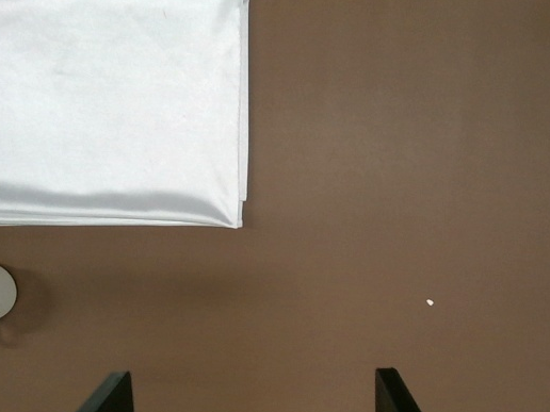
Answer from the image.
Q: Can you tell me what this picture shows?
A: A folded white cloth lies on a brown surface, with a rounded white object partly in view at the left edge, a tiny white speck to the right, and two dark gripper fingers at the bottom.
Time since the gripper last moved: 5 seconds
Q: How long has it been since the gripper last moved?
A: It has been 5 seconds since the gripper last moved.
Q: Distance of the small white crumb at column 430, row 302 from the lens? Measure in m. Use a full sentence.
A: In this image, the depth of the small white crumb at column 430, row 302 is roughly 0.599 meters.
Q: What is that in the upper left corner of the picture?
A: A folded white cloth
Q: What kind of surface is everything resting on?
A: Everything is on a plain, smooth brown surface.
